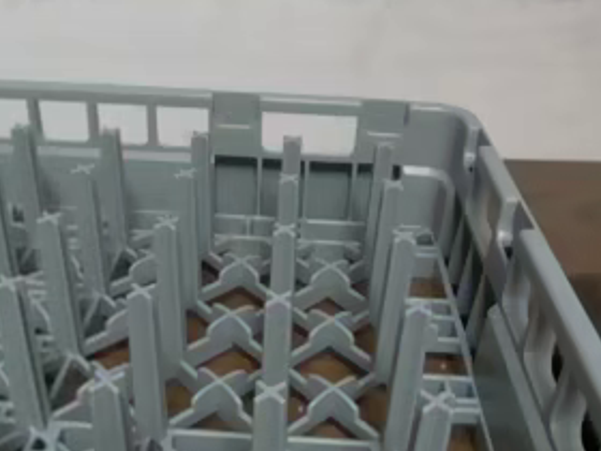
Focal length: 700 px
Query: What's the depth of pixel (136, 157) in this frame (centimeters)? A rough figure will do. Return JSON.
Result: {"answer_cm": 46}
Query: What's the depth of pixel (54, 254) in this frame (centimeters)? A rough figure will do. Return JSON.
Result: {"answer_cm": 32}
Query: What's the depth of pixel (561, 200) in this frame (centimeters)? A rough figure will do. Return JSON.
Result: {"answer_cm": 56}
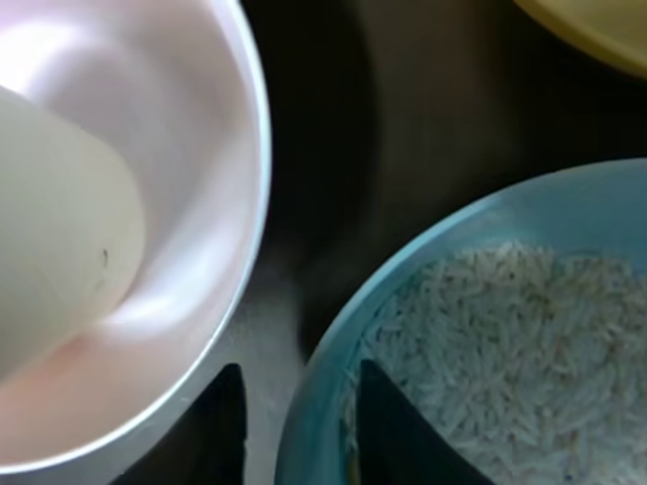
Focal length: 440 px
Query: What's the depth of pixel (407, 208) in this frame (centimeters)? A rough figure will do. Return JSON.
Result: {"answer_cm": 12}
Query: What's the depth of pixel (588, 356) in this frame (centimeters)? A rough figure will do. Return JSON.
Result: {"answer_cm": 11}
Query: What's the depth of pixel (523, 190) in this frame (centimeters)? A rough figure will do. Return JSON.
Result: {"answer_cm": 10}
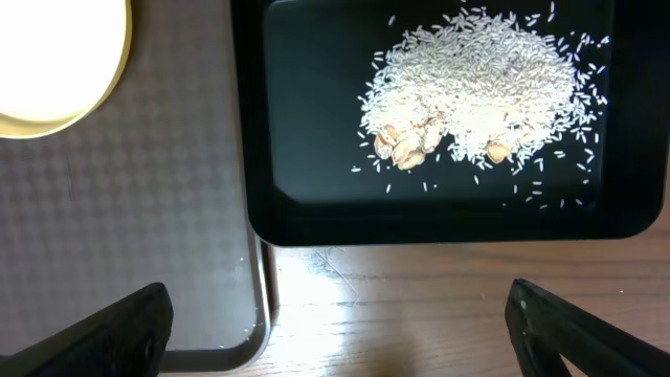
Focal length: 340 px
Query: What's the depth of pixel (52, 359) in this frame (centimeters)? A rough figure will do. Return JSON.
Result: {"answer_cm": 6}
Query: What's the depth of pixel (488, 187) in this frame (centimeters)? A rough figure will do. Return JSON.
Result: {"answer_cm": 26}
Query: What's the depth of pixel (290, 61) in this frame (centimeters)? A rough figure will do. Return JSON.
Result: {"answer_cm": 25}
